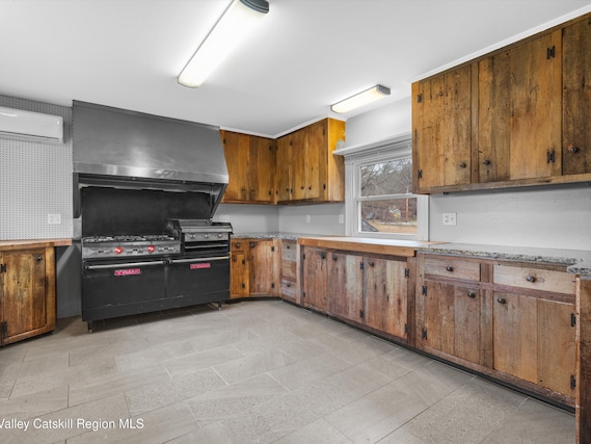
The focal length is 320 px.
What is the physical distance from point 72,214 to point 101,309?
1.27 metres

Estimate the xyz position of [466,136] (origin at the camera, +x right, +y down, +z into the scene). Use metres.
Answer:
(1.40, -0.70, 2.70)

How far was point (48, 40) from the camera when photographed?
7.57 feet

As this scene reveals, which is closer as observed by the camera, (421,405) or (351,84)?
(421,405)

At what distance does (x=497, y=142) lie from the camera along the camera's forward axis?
8.30 feet

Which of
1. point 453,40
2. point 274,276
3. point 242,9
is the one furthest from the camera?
point 274,276

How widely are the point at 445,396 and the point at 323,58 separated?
2670 millimetres

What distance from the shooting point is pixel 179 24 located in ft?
7.17

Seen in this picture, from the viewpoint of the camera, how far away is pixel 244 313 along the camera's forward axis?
3797mm

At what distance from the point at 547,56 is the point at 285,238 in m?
3.03

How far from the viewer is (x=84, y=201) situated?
356 cm

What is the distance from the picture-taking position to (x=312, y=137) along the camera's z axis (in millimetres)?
4339

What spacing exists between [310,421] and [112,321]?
8.53 feet

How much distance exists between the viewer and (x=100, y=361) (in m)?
2.49

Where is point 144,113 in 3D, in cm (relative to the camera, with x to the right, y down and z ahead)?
(-183, -131, 381)

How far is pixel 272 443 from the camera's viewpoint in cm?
165

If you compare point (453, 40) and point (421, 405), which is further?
point (453, 40)

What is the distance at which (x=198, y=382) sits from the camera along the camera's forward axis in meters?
2.22

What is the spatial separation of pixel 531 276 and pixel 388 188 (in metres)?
1.94

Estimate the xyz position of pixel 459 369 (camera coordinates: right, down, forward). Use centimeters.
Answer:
(124, 111, 248)

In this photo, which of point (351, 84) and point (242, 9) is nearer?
point (242, 9)

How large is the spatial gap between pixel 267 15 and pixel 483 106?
1.79 metres

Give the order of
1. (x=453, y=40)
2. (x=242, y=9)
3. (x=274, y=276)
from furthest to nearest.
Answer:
(x=274, y=276) > (x=453, y=40) > (x=242, y=9)
